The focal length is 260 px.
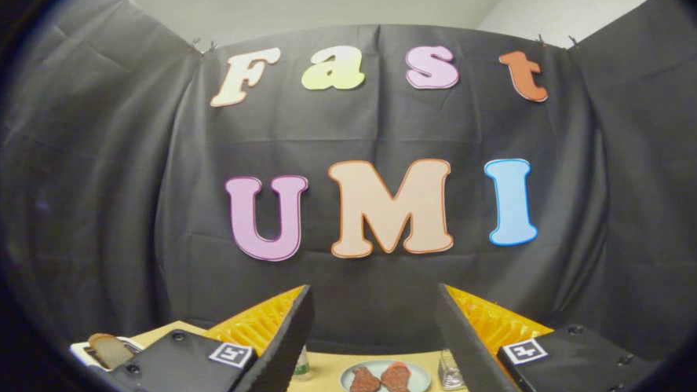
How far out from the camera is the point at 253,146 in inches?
32.71

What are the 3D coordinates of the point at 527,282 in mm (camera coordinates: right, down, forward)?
(549, 321, 619)

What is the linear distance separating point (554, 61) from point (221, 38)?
75.06 inches

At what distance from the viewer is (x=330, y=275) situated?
0.728 m

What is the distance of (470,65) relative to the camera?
2.511 feet

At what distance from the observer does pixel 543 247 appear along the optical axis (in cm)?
62.9

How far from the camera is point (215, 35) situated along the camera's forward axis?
3.806ft

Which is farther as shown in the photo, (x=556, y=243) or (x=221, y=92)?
(x=221, y=92)

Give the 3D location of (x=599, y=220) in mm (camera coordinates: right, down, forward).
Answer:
(866, 113, 568)

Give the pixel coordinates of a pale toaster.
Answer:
(83,353)

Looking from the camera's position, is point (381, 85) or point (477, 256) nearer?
point (477, 256)

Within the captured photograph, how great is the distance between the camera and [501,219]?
0.672 m

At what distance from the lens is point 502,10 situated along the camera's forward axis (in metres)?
1.072

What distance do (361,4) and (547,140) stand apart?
157.5 centimetres

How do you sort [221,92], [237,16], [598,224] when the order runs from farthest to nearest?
[237,16] > [221,92] > [598,224]

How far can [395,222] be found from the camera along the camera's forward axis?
0.716 meters

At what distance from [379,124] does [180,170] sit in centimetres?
77.6

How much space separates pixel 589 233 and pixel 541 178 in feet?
1.001
